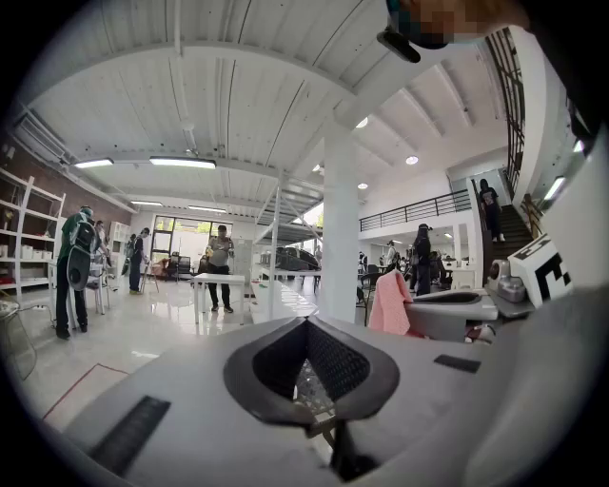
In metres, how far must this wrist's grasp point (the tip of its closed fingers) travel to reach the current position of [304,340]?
0.025

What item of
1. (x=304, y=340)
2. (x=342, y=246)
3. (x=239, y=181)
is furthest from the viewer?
(x=239, y=181)

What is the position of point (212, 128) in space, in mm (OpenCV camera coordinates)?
(-1342, -1703, 1559)

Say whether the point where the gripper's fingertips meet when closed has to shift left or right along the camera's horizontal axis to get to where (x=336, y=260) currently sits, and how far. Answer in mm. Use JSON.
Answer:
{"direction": "right", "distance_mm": 254}

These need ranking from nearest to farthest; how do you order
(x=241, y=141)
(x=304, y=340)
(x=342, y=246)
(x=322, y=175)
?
1. (x=304, y=340)
2. (x=342, y=246)
3. (x=241, y=141)
4. (x=322, y=175)

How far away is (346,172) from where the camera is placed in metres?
1.260

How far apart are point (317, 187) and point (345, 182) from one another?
0.314m

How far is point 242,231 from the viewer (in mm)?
5189

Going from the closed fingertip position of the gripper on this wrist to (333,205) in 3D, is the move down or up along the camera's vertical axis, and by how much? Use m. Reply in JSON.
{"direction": "up", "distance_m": 0.390}

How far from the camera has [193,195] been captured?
3500 millimetres

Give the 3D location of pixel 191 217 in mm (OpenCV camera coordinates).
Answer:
(-4390, -1052, 4742)

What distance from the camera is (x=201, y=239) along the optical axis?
4.907 metres

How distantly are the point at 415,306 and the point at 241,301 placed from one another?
2.666 metres

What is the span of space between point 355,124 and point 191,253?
6213 mm

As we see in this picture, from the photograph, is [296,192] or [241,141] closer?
[296,192]

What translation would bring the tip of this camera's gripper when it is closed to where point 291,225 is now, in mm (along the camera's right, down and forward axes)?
(-117, -217, 1166)

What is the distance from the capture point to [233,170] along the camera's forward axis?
2.351 metres

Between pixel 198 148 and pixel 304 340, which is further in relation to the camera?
pixel 198 148

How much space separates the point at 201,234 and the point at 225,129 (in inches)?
179.63

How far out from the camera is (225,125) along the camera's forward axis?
1539mm

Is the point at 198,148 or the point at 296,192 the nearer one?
the point at 296,192

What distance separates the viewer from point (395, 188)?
18.452 feet

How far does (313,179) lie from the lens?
11.568 feet

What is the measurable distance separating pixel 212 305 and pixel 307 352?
11.369ft

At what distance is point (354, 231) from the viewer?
4.001 feet

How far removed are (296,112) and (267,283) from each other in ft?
8.902

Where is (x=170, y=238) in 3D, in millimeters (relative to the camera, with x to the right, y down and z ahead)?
(-5226, -230, 4444)
